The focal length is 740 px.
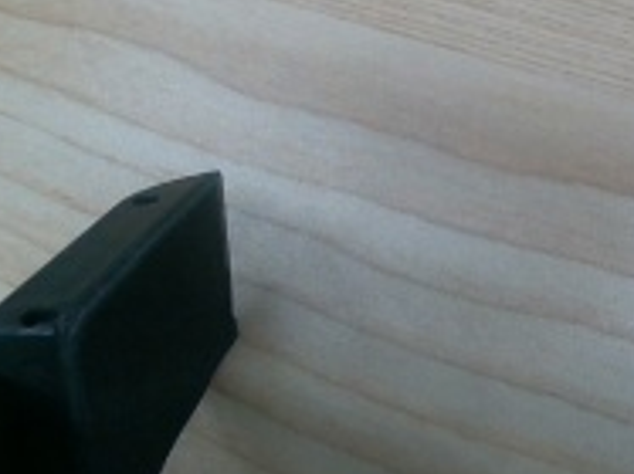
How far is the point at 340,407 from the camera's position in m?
0.100

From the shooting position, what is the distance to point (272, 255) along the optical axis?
4.35 inches

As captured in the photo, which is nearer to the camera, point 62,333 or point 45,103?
point 62,333

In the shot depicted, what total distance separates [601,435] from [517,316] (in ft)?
0.062

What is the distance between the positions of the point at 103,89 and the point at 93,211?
0.074ft

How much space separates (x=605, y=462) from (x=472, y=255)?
0.033m

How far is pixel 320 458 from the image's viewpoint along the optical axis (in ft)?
0.322

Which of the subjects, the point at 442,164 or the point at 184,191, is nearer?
the point at 184,191

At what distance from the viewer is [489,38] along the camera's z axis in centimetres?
12.0

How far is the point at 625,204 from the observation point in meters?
0.104

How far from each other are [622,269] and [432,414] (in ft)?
0.111

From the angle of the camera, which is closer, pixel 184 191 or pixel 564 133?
pixel 184 191

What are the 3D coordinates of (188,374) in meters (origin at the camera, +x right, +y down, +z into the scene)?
(-0.013, 0.015, 0.085)

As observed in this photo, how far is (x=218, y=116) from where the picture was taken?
4.80 inches

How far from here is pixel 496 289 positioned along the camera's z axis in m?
0.103

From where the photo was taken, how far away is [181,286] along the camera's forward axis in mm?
83

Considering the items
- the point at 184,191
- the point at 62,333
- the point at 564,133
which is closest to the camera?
the point at 62,333

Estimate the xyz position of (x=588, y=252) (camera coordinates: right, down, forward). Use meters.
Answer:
(0.039, 0.002, 0.102)

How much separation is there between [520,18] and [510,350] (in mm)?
58

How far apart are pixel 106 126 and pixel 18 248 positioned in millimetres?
23

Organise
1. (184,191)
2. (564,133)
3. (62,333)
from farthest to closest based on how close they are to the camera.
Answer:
(564,133)
(184,191)
(62,333)

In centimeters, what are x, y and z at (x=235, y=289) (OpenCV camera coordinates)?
(-1.1, 0.7, 11.0)

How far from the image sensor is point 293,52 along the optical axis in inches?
4.92
